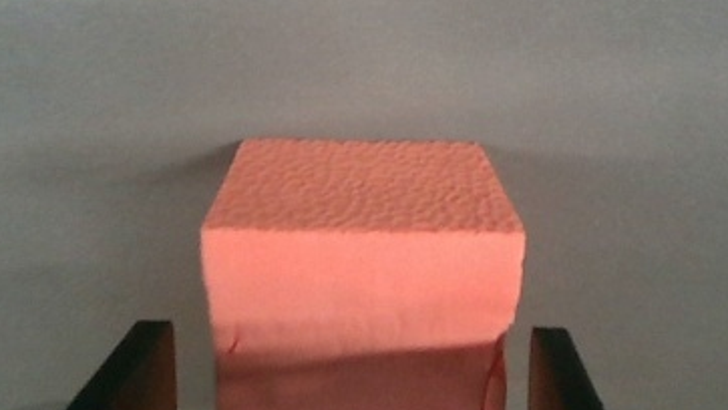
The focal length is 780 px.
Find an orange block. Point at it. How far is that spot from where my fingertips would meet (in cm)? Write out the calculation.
Where the fingertips would meet: at (351, 385), depth ≈ 16.4 cm
Orange block: at (365, 262), depth ≈ 13.8 cm
Ahead = object depth - fingertip depth = 13.8 - 16.4 = -2.6 cm
Right of the fingertips ≈ 0.4 cm
Down from the fingertips ≈ -3.2 cm
Straight-line distance = sqrt(ahead^2 + right^2 + down^2) = sqrt((-2.6)^2 + 0.4^2 + (-3.2)^2) = 4.1 cm
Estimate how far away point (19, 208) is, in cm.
19.1
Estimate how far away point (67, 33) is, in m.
0.183
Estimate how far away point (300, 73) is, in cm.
18.8
